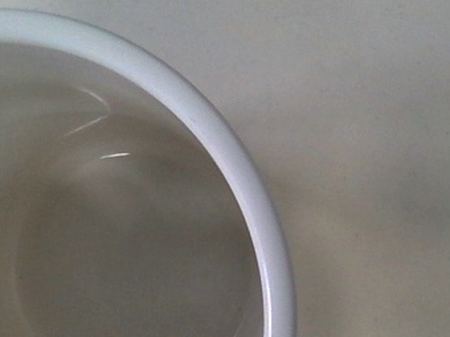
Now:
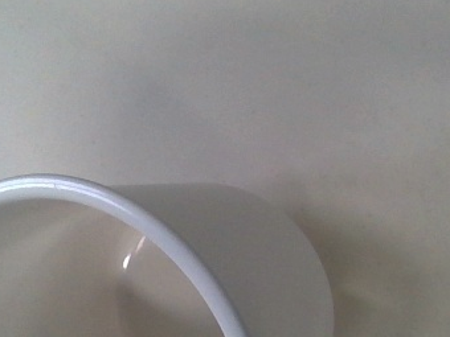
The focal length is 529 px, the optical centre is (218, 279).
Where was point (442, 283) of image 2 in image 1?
[429, 259]
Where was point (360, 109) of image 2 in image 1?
[337, 47]
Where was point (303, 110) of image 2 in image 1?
[269, 47]
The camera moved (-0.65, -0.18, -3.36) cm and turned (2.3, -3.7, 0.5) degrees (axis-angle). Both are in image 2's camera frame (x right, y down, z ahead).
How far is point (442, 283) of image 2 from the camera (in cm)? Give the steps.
In image 1: (429, 259)
Lens distortion: small
Without the rotation = (429, 259) rotated by (-2.3, 3.7, -0.5) degrees = (469, 278)
Disparity in x = 469 - 442 = 27 px
Pixels from centre = 469 - 218 = 251 px
Depth = (focal length * move right - pixels from centre * move ahead) / disparity = (529 * (-0.65) - 251 * (-3.36)) / 27 = (-343.85 - (-843.36)) / 27 = 499.51 / 27 = 18.5 cm
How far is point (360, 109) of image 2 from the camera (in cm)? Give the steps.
In image 1: (337, 47)
Lens distortion: small
Without the rotation = (337, 47) rotated by (-2.3, 3.7, -0.5) degrees = (369, 67)
Disparity in y = 67 - 109 = -42 px
Pixels from centre = 67 - 279 = -212 px
Depth = (focal length * move down - pixels from centre * move ahead) / disparity = (529 * (-0.18) - (-212) * (-3.36)) / (-42) = (-95.22 - 712.32) / (-42) = -807.54 / (-42) = 19.2 cm
